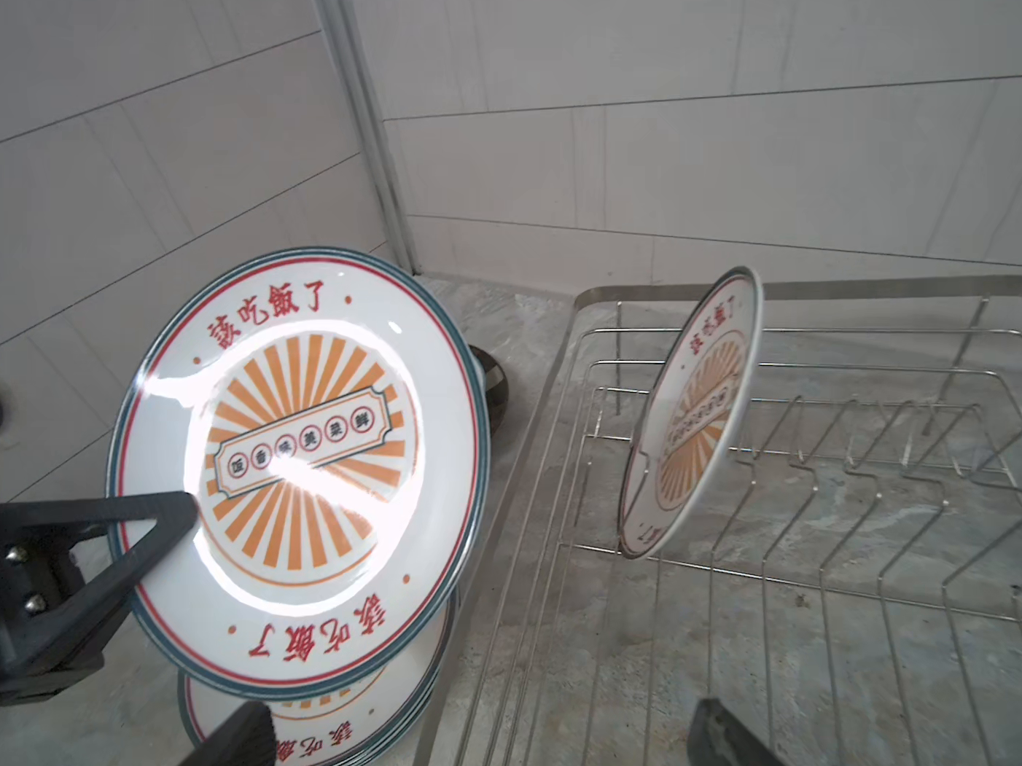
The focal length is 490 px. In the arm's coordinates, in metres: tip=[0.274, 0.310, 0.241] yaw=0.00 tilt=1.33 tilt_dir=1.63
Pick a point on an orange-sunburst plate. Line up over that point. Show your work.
Orange-sunburst plate: pixel (308, 463)
Spot straight below the gripper: below the picture
Gap right in the picture ≈ -0.077 m
Gap up in the picture ≈ 0.124 m
Picture right, in the arm's axes = (cos(yaw), sin(yaw)) = (cos(0.00), sin(0.00)) = (1.000, 0.000)
Picture up, in the arm's axes = (-sin(yaw), cos(yaw)) = (0.000, 1.000)
Move = gap right * picture right + gap up * picture up = -0.077 * (1.000, 0.000) + 0.124 * (0.000, 1.000) = (-0.077, 0.124) m
Target = tip + move = (0.274, 0.310) + (-0.077, 0.124) = (0.197, 0.434) m
Distance to move = sqrt((-0.077)^2 + 0.124^2) = 0.146 m
Lined up before the move (within 0.02 m)? 0.146 >= 0.02, so no
